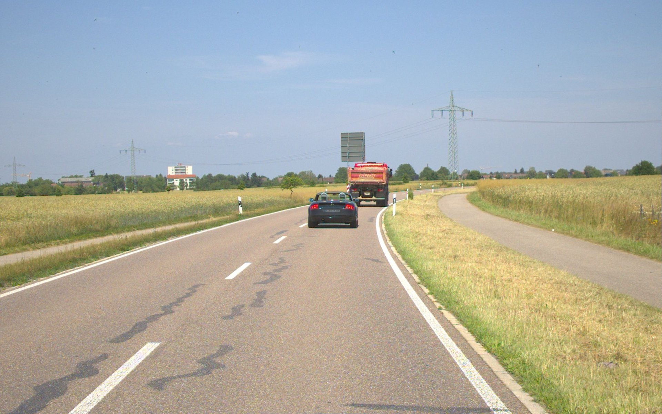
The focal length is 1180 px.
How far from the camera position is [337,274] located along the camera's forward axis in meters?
20.3

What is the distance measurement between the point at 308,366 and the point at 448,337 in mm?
2489

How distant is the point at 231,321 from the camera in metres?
13.3

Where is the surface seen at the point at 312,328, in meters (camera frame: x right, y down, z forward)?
(-0.18, 1.34, 12.69)

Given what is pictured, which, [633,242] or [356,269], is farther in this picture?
[633,242]

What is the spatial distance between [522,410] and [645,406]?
2.89 feet

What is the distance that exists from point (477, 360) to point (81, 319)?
5.00 m

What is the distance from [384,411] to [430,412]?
0.31 meters

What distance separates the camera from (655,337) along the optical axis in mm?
12633

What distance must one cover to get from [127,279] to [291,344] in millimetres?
7750

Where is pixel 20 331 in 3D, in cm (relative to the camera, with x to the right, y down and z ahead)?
(-322, 133, 1234)

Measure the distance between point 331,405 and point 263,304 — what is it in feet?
22.6

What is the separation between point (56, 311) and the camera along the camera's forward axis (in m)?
14.2

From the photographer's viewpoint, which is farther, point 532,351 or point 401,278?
point 401,278

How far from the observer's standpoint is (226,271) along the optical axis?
20800mm

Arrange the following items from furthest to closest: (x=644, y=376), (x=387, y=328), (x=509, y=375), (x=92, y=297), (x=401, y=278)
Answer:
(x=401, y=278) > (x=92, y=297) > (x=387, y=328) > (x=509, y=375) > (x=644, y=376)

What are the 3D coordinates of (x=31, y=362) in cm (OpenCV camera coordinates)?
(-257, 137, 1021)

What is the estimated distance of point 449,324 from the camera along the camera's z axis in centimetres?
1337

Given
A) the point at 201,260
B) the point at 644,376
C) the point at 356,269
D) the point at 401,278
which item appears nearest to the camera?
the point at 644,376

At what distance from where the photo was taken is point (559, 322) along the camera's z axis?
13451 mm

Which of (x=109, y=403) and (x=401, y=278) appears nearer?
(x=109, y=403)

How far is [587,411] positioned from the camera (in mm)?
7754

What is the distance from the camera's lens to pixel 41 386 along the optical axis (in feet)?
29.5
